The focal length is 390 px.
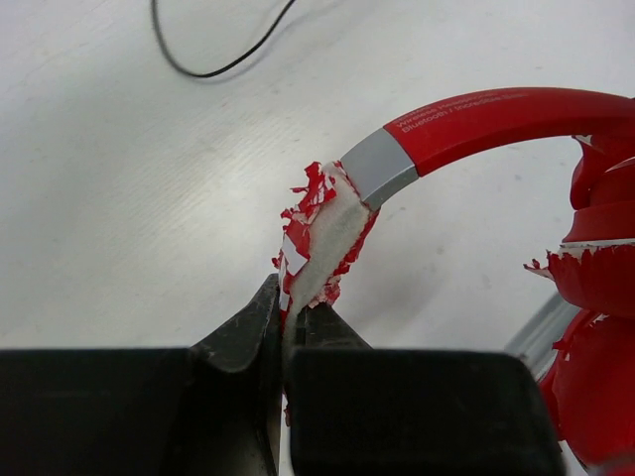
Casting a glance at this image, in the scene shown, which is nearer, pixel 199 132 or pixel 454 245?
pixel 199 132

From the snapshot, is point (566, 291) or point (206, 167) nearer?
point (566, 291)

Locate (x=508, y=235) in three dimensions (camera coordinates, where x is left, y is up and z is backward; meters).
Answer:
(-0.172, 0.005, -0.335)

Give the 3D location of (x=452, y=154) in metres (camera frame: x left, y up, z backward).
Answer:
(-0.033, 0.020, -0.090)

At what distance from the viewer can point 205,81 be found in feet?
0.883

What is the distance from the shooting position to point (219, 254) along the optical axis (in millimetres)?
273

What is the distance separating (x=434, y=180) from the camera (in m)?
0.316

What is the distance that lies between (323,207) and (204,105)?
0.207 m

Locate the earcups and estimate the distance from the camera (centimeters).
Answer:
(595, 288), 11.8 centimeters

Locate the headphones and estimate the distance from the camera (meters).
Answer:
[476,117], 0.093 meters

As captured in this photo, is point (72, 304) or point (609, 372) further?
point (72, 304)

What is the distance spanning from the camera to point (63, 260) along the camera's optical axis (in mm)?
247

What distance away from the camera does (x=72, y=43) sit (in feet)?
0.811

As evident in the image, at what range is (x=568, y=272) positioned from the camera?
4.93 inches

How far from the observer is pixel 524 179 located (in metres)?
0.339

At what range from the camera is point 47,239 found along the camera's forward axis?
244 mm

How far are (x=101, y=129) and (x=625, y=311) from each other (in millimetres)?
284

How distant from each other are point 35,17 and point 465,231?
340mm

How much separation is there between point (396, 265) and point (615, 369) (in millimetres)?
183
